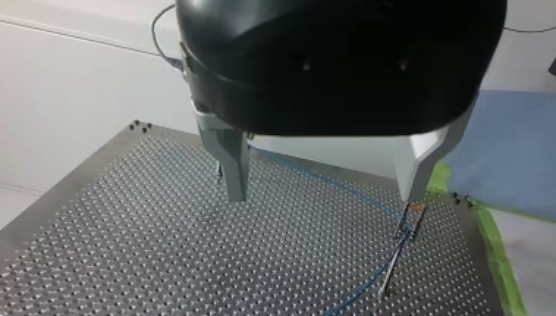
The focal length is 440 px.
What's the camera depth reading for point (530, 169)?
119 centimeters.
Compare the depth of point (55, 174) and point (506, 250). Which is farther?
Point (55, 174).
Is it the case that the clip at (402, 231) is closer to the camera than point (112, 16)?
Yep.
